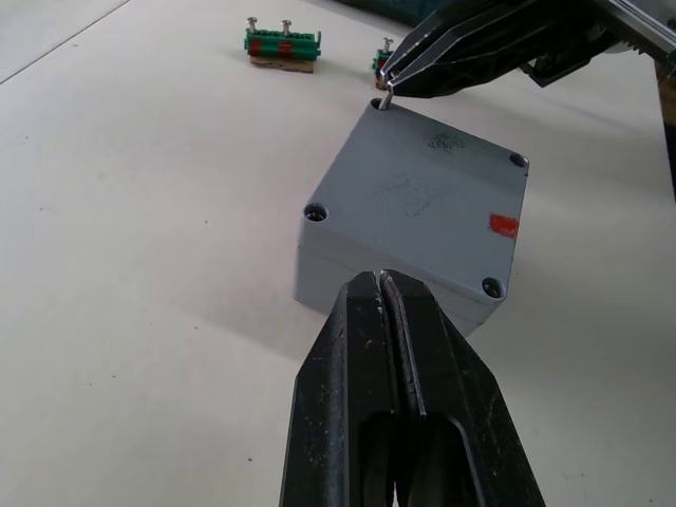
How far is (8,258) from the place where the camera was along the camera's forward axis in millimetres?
173

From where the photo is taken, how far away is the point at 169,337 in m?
0.165

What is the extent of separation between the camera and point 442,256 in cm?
13.9

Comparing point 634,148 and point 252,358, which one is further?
point 634,148

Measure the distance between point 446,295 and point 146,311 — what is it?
0.391ft

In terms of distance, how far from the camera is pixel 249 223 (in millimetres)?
201

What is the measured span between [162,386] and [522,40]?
18.8 centimetres

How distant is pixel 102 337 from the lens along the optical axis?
0.161 meters

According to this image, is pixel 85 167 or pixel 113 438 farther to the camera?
pixel 85 167

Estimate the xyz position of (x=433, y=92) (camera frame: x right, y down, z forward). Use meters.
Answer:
(0.041, -0.068, 0.177)

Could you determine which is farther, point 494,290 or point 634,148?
point 634,148

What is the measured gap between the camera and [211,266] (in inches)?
7.30

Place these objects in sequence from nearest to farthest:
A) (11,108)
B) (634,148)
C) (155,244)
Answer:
(155,244)
(11,108)
(634,148)

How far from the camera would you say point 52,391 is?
0.485 ft

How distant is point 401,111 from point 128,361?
14.7 cm

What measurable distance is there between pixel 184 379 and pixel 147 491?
3.8cm

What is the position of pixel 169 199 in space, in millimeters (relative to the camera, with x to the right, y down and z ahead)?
(-83, -26, 202)

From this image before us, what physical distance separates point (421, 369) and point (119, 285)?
153 millimetres

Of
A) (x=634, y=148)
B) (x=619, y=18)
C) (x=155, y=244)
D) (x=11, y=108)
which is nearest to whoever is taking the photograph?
(x=619, y=18)

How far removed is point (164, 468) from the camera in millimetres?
140

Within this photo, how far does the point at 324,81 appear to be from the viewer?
0.274 m

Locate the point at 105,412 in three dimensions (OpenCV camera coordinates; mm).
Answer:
(-83, 57, 147)

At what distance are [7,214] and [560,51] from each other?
0.807 ft
